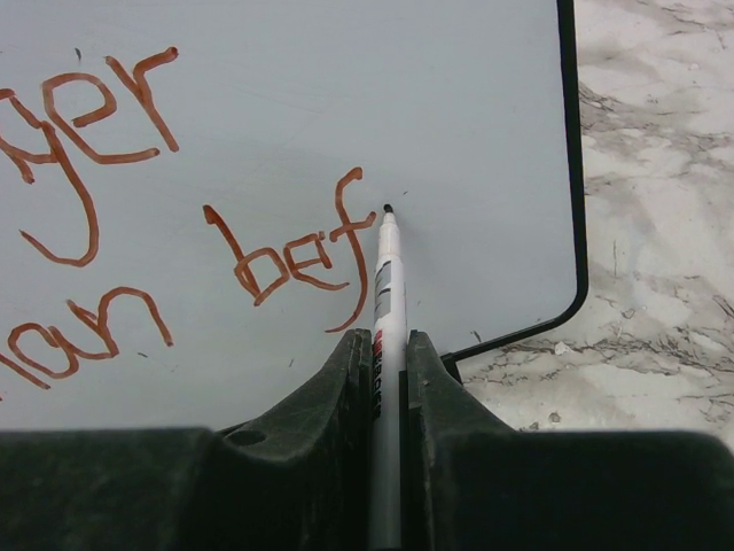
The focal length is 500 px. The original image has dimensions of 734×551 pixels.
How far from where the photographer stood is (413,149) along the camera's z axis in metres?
0.186

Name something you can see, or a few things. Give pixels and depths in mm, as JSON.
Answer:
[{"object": "white marker", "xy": [385, 287], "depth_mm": 160}, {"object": "board", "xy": [380, 92], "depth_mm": 173}]

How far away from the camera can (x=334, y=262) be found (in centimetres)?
20.8

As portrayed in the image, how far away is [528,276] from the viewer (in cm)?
22.2

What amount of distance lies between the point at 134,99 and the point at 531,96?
136mm

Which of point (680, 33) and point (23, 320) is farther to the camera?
point (680, 33)

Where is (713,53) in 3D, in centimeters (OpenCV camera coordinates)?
(23.2, -14.9, 31.1)

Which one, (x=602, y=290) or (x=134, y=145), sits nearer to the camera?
(x=134, y=145)

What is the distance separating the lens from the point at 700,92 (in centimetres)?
30.3

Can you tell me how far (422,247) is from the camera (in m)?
0.209

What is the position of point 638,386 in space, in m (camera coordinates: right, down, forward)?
(0.144, 0.059, 0.251)

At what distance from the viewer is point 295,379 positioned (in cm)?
23.8

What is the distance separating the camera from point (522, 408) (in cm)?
25.6

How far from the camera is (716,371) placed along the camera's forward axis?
0.247 metres

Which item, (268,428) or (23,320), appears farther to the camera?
(23,320)

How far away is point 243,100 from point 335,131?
0.032 metres

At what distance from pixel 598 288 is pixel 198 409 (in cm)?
21.8

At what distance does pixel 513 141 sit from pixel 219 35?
0.108 meters
